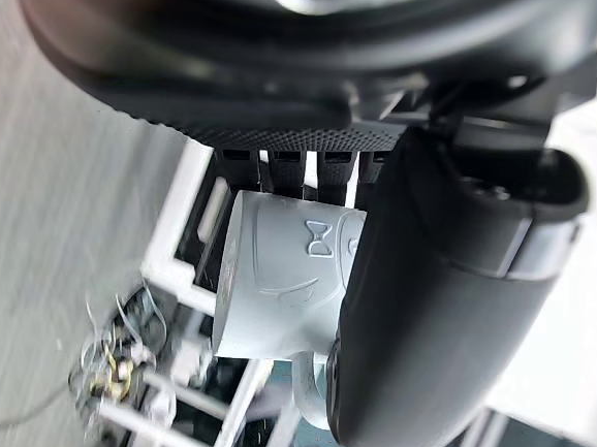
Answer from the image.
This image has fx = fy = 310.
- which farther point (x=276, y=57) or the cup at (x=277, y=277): the cup at (x=277, y=277)
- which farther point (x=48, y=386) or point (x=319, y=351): point (x=48, y=386)
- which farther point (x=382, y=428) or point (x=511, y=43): point (x=382, y=428)
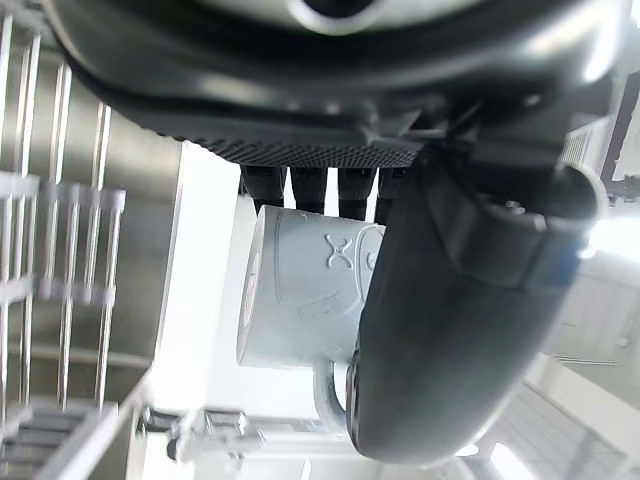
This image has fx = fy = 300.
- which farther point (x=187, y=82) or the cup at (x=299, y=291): the cup at (x=299, y=291)
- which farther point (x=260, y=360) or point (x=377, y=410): point (x=260, y=360)
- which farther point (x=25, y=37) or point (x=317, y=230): point (x=25, y=37)
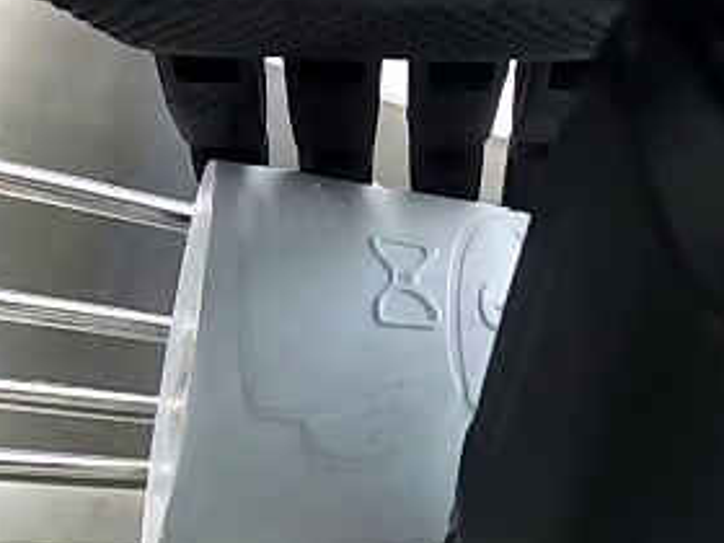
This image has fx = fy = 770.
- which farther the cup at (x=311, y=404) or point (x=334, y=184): point (x=334, y=184)
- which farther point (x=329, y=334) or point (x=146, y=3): point (x=329, y=334)
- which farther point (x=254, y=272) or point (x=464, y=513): point (x=254, y=272)
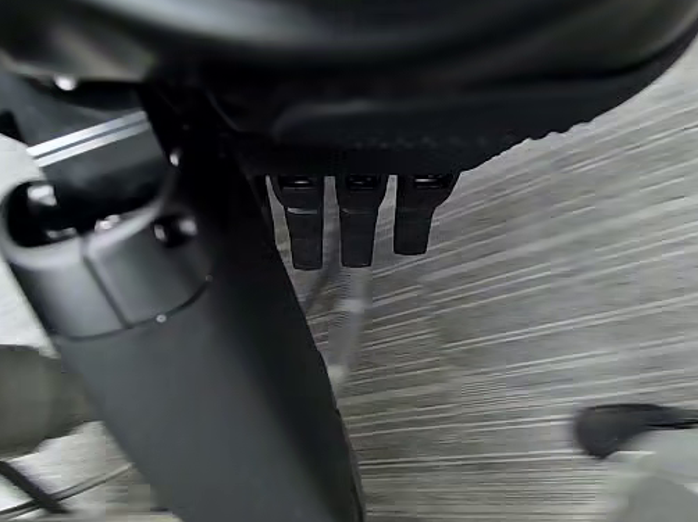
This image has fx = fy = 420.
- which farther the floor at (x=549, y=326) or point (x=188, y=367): the floor at (x=549, y=326)
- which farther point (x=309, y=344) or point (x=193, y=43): point (x=309, y=344)
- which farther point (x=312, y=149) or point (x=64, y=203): point (x=312, y=149)
